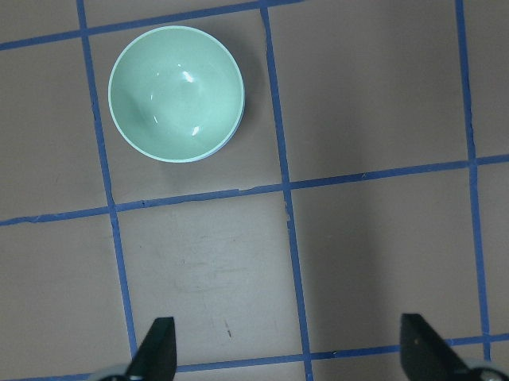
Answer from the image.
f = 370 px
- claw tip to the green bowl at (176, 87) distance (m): 0.385
